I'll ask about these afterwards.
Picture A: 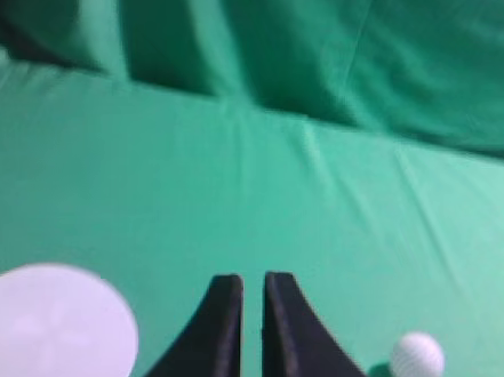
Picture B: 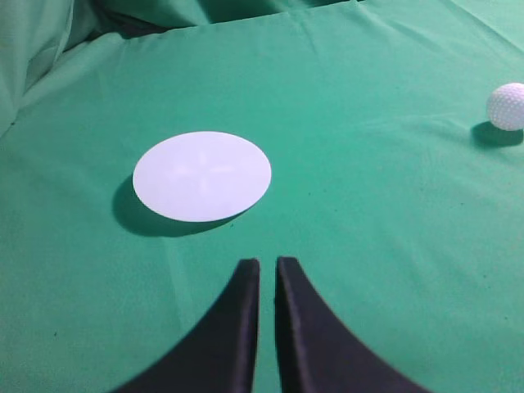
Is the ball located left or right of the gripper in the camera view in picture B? right
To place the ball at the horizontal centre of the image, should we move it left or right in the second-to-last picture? left
